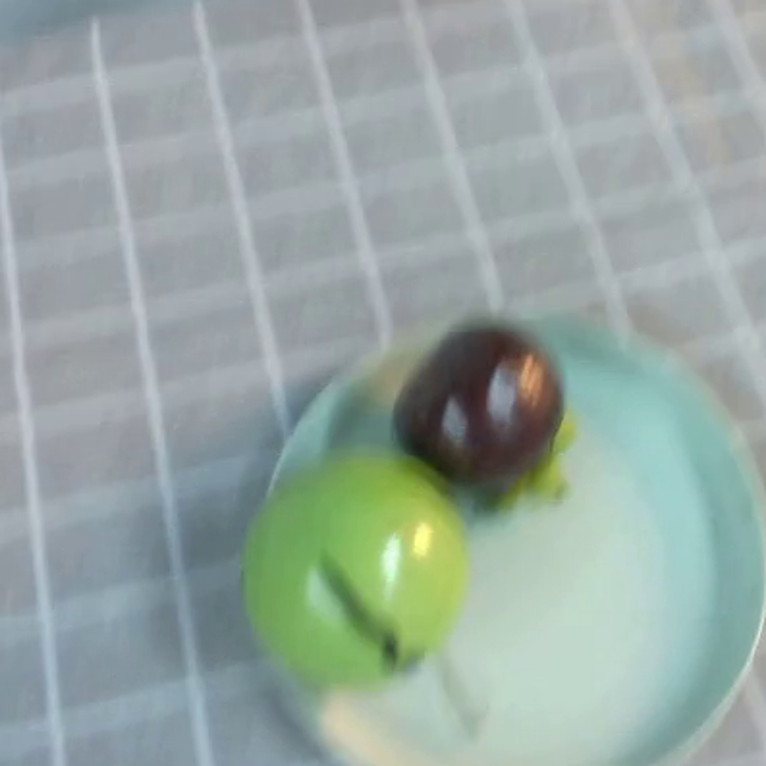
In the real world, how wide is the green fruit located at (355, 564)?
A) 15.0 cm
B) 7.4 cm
B) 7.4 cm

